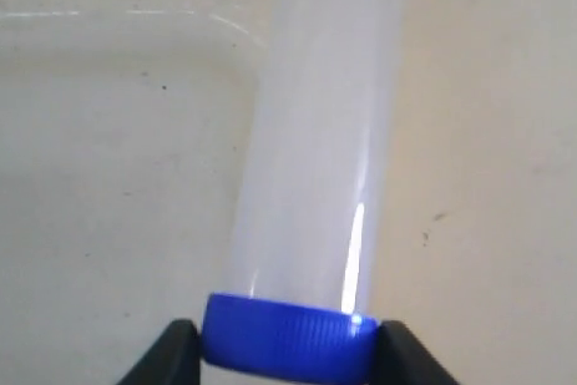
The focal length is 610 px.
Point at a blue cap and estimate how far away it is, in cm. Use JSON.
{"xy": [248, 334], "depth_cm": 10.8}
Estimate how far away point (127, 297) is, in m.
0.216
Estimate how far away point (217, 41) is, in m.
0.228
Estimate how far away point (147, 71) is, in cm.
21.8
